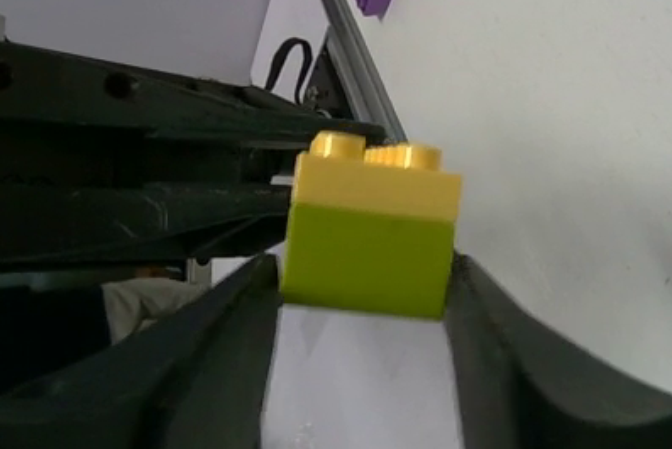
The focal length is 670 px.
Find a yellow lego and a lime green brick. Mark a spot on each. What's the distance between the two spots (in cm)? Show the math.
Yellow lego: pixel (371, 222), depth ≈ 12.7 cm
Lime green brick: pixel (352, 261), depth ≈ 12.7 cm
Gap across the image ≈ 0.8 cm
Depth gap = 12.7 - 12.7 = 0.0 cm
Total distance = √(gap across the image² + depth gap²) = √(0.8² + 0.0²) = 0.8 cm
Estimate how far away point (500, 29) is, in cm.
41.5
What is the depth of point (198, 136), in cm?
20.4
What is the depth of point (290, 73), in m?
0.773
